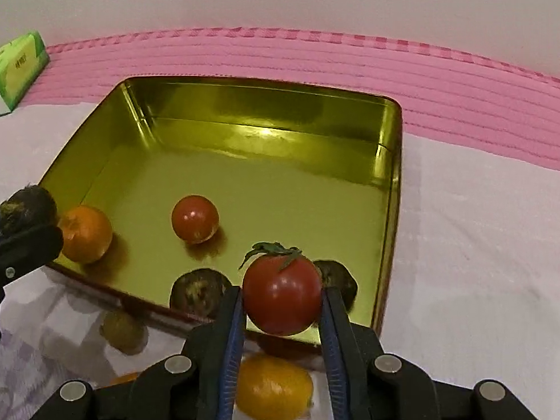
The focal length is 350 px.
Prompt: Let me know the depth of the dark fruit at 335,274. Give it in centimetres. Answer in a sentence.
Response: The camera is separated from the dark fruit at 335,274 by 18.7 centimetres.

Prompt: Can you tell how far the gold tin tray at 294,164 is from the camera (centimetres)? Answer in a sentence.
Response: In camera coordinates, the gold tin tray at 294,164 has a depth of 26.5 centimetres.

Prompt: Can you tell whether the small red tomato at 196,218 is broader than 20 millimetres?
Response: Yes

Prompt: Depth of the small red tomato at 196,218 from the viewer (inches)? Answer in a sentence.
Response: Measured from the camera, the small red tomato at 196,218 is 8.4 inches away.

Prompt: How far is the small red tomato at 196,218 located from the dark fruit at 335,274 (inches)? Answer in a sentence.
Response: The distance separating the small red tomato at 196,218 and the dark fruit at 335,274 is roughly 3.6 inches.

